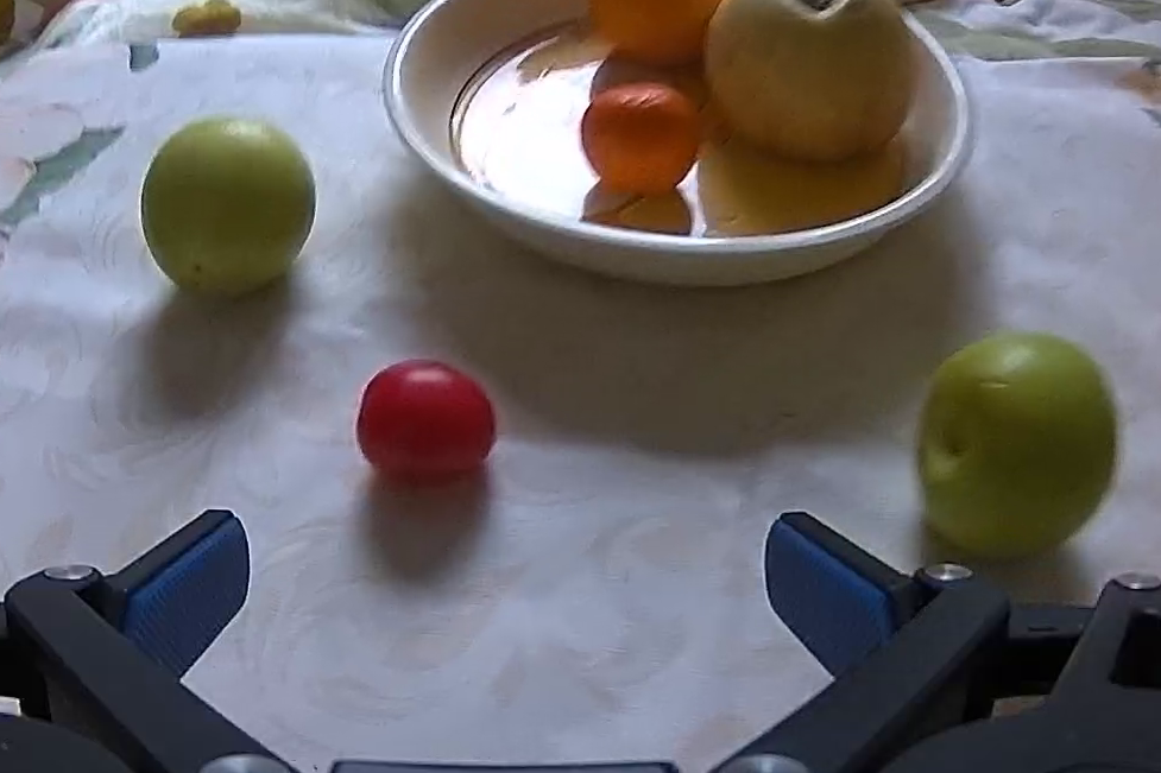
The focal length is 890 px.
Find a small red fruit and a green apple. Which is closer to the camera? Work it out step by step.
Small red fruit: at (427, 416), depth ≈ 20.3 cm
Green apple: at (227, 201), depth ≈ 23.9 cm
Comparison: 20.3 < 23.9
Closer to the camera: small red fruit
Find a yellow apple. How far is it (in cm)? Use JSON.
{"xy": [809, 56], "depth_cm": 24.8}
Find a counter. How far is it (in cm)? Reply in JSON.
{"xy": [607, 602], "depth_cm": 18.9}
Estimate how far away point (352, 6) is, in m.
0.734
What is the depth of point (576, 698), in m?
0.174
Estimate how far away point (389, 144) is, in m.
0.314
